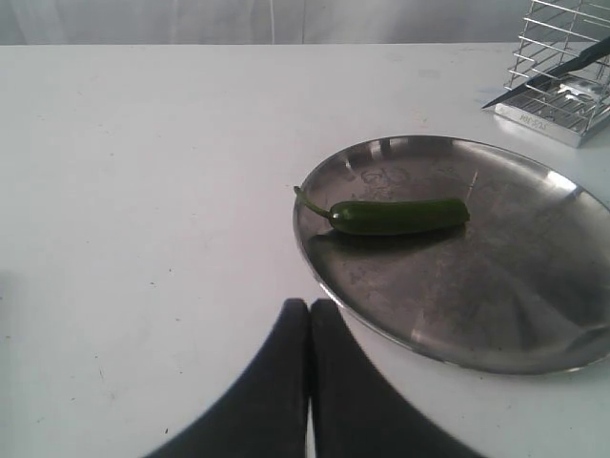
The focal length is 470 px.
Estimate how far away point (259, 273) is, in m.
0.329
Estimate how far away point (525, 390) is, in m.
0.266
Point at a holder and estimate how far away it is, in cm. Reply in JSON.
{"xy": [562, 91], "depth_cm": 58.1}
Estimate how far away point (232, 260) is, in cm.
33.8
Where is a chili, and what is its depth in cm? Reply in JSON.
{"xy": [396, 216], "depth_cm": 35.7}
